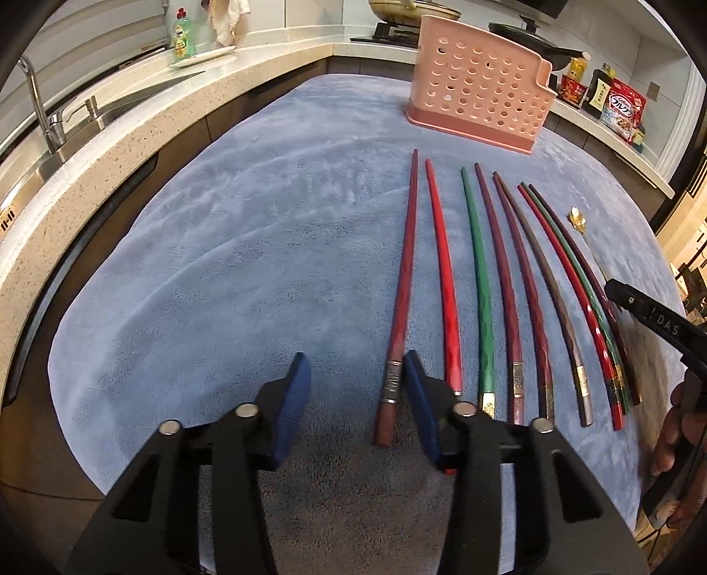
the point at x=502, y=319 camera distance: 143 mm
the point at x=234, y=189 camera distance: 187 mm
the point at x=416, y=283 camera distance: 151 mm
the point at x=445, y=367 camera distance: 125 mm
